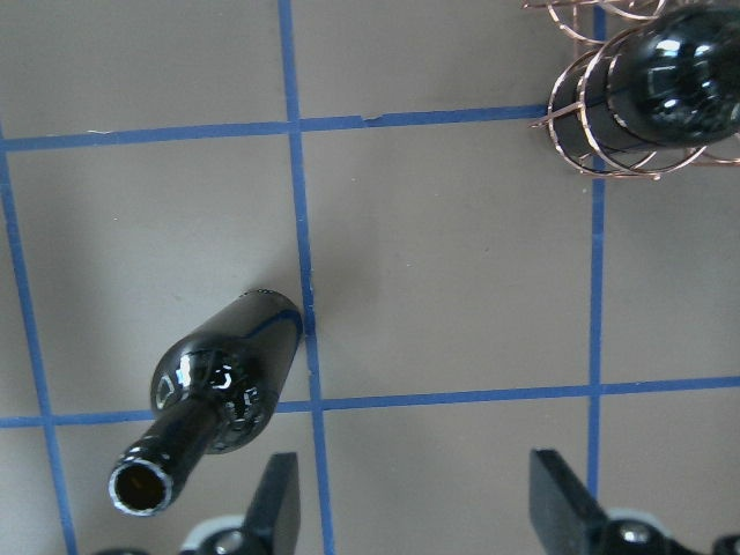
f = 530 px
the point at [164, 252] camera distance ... 17.6 inches
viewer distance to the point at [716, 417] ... 18.7 inches
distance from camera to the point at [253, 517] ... 4.6 inches
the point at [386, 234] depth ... 17.5 inches
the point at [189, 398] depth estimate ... 10.8 inches
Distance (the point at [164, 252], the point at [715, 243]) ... 18.1 inches
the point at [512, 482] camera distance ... 19.1 inches
